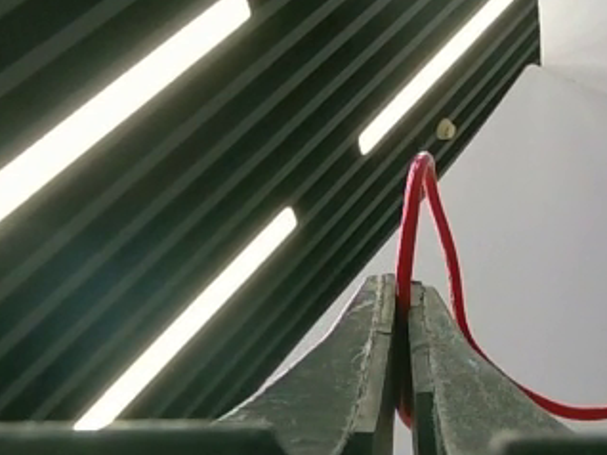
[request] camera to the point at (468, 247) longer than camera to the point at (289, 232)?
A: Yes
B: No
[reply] B
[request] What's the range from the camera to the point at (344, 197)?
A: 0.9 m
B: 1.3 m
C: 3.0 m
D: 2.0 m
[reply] C
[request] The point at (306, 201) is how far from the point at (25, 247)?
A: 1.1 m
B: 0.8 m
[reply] A
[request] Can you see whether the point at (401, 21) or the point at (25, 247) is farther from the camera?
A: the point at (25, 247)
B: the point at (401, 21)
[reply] B
